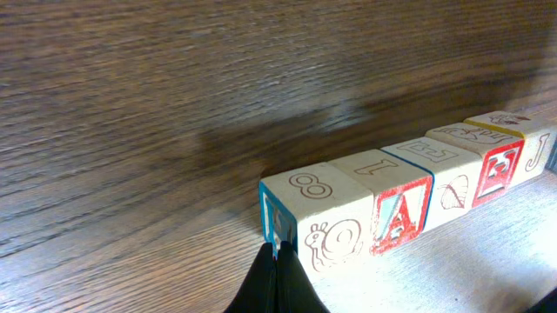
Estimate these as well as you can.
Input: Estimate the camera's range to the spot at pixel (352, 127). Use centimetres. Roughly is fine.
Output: The depth is 12cm.
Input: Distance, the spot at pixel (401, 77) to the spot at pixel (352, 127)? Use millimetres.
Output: ~32mm
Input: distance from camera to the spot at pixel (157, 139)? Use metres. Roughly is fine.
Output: 0.09m, roughly.
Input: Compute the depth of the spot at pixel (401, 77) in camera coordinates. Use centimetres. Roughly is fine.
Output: Its depth is about 12cm.
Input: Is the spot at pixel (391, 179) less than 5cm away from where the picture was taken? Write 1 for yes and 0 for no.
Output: 0
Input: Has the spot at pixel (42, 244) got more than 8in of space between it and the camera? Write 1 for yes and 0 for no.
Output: 0
